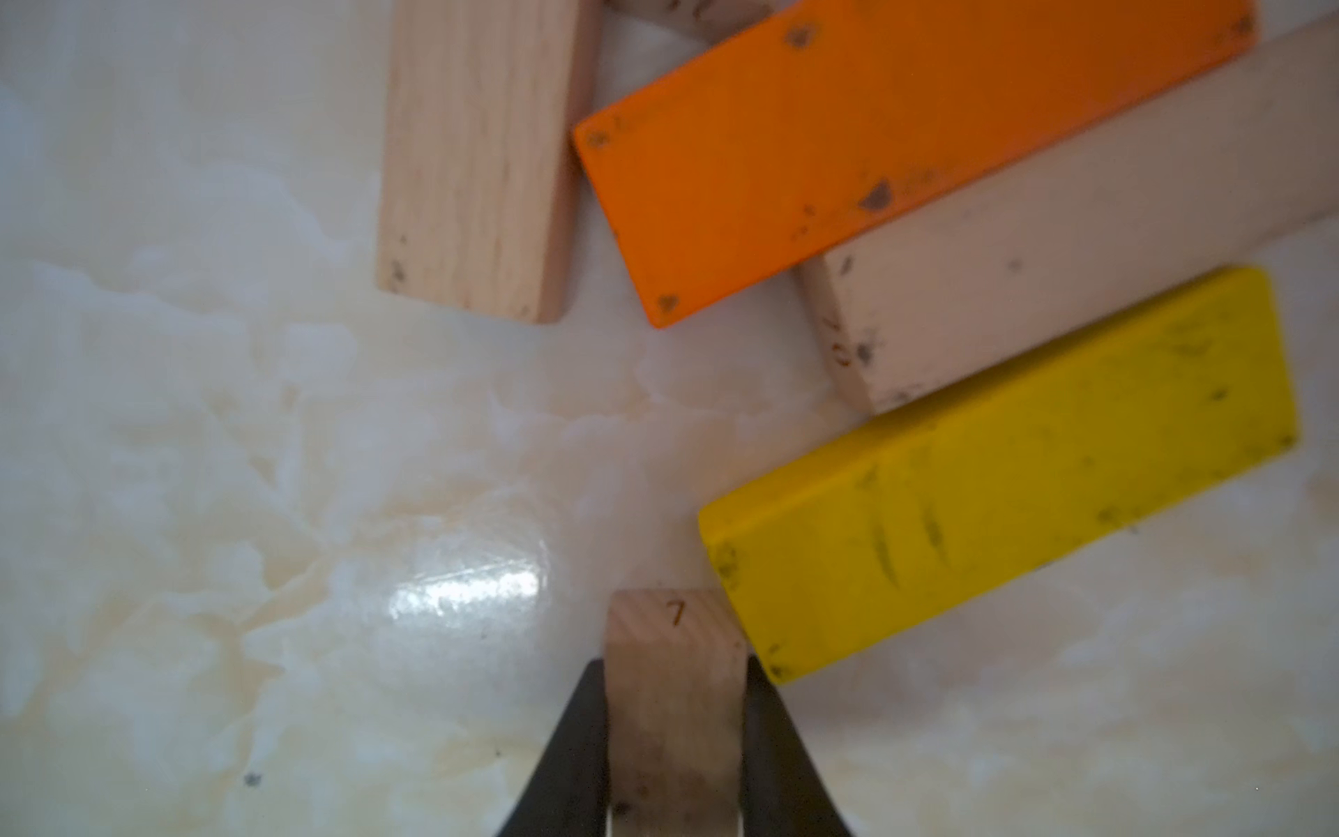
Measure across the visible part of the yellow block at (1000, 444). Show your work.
True size ≈ 3.0 cm
Opposite edges: (970, 378), (1054, 560)
Size in the image = sqrt((1054 - 970)^2 + (560 - 378)^2) = 200 px
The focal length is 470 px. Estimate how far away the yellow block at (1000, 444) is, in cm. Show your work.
Distance from the camera = focal length * true size / size in the image = 470 * 3.0 / 200 = 7.0 cm
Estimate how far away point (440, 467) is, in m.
0.089
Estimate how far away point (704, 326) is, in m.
0.084
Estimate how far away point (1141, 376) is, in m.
0.070
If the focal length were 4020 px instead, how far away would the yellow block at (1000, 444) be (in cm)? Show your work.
Distance from the camera = focal length * true size / size in the image = 4020 * 3.0 / 200 = 60.3 cm
